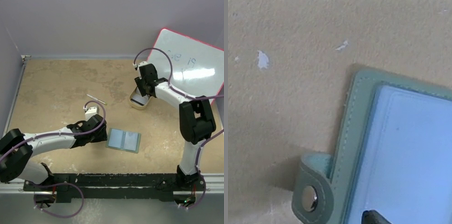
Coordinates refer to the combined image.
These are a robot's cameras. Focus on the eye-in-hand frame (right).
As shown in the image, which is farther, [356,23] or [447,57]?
[447,57]

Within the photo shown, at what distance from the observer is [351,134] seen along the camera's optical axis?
0.601 feet

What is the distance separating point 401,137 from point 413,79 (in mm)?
30

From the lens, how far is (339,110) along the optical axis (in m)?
0.18

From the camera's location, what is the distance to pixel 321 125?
0.18m

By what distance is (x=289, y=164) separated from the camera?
17.5 centimetres

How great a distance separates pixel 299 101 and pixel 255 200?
4.9 centimetres

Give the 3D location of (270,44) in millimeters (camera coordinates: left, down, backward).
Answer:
(30, -28, -165)

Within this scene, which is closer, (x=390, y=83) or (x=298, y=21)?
(x=298, y=21)

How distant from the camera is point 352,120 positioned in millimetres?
183

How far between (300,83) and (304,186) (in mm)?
45

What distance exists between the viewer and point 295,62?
17.1 cm

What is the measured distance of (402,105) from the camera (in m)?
0.18

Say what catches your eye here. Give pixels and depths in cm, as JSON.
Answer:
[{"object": "card holder", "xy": [429, 179], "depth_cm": 19.7}]

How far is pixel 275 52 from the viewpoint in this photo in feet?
0.55

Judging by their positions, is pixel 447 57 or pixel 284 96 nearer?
pixel 284 96

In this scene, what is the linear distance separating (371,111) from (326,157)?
0.098 ft

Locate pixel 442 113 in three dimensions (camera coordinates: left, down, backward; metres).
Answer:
(-0.049, 0.001, -0.194)
